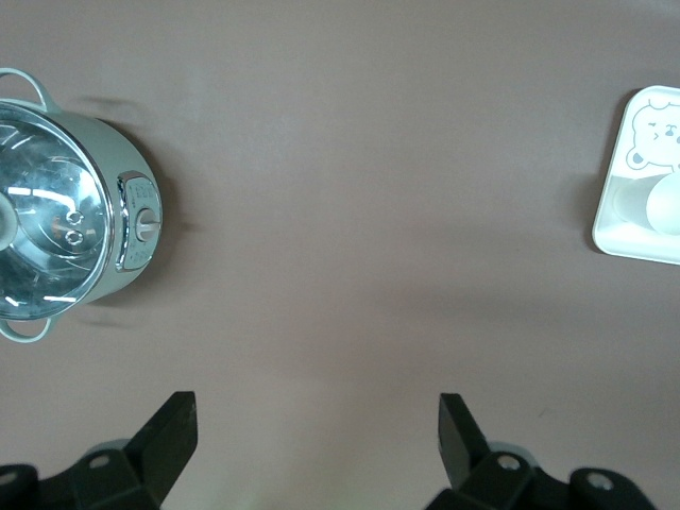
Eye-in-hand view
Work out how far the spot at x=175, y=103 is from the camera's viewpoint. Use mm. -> Around 549 millimeters
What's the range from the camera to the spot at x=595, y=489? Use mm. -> Around 92 millimeters
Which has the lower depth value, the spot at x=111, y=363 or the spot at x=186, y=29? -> The spot at x=186, y=29
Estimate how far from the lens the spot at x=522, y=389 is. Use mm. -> Around 617 millimeters
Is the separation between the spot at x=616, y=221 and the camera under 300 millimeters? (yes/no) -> No
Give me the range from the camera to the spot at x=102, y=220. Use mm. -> Around 497 millimeters
